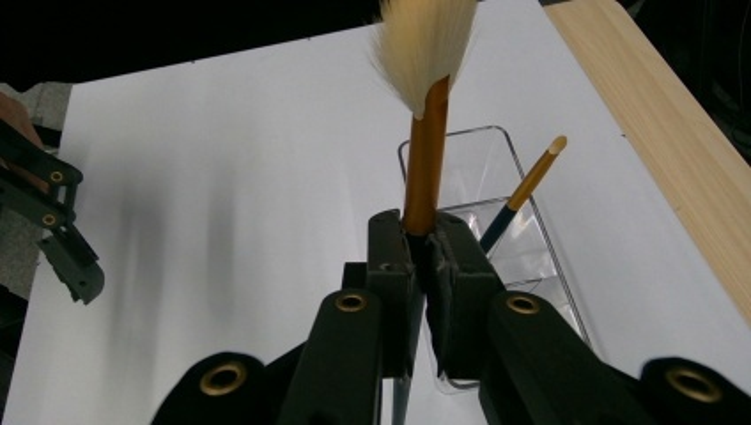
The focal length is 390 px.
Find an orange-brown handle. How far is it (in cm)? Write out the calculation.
Pixel: (425, 167)
Edges: (418, 235), (432, 85)
Apparent size = √((432 - 418)² + (235 - 85)²) = 151 px
True size ≈ 3.6 cm
Depth = focal length · true size / apparent size = 390 · 3.6 / 151 = 9.3 cm
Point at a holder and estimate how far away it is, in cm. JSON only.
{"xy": [532, 266], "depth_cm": 20.3}
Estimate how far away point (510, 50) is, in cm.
38.2
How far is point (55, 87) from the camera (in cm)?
121.3
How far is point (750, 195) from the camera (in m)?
0.325
